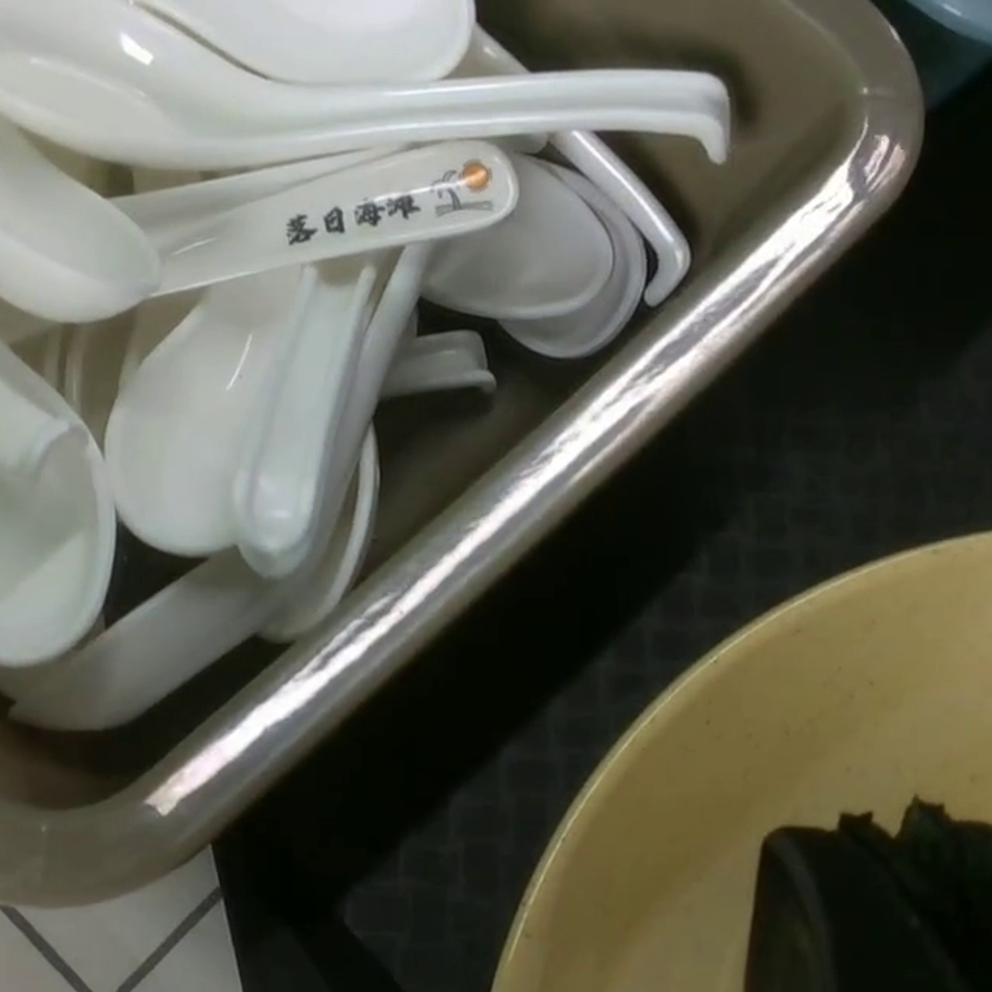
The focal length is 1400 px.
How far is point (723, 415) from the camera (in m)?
0.337
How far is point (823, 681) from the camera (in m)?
0.246
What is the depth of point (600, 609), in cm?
32.2
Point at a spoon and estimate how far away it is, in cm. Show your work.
Location: (525, 270)
Endpoints: (482, 317), (579, 195)
Size in the image = √((579 - 482)² + (317 - 195)²) = 156 px
Real size ≈ 3.3 cm
Depth = focal length × real size / size in the image = 1400 × 3.3 / 156 = 29.6 cm
